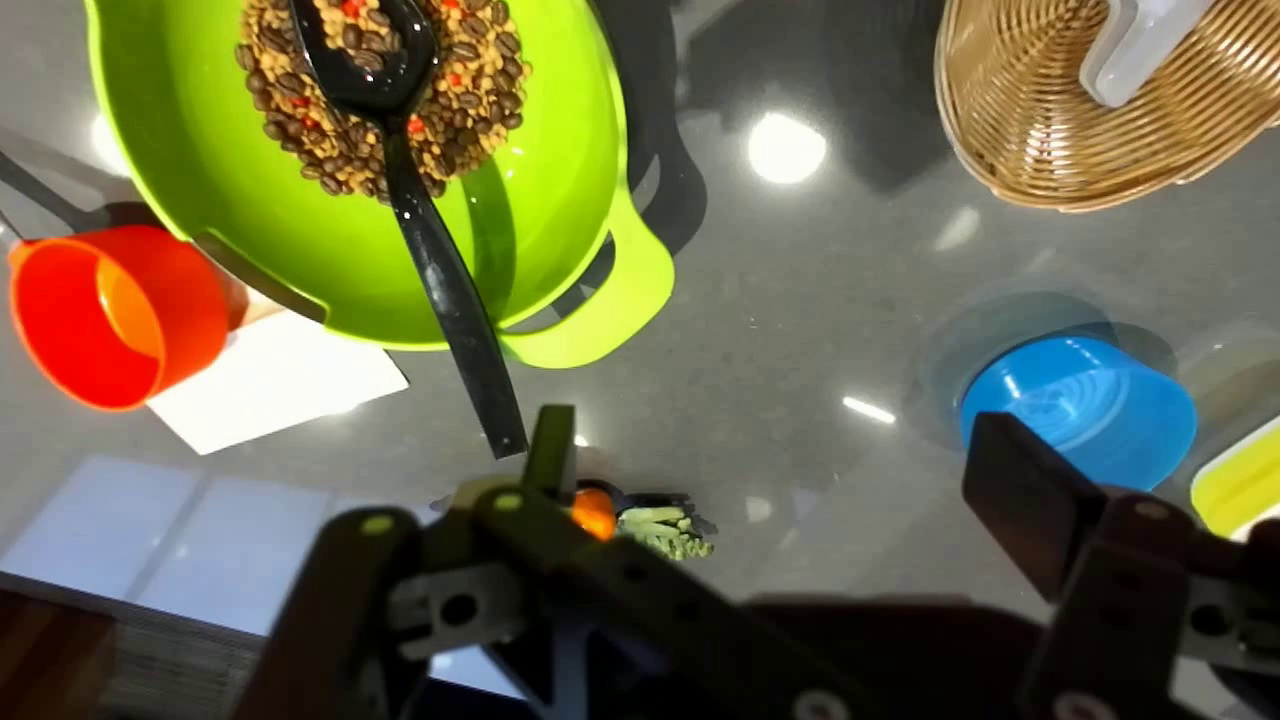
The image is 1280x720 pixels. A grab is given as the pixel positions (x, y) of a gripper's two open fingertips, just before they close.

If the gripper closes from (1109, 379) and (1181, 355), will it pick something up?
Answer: Yes

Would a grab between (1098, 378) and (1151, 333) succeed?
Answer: Yes

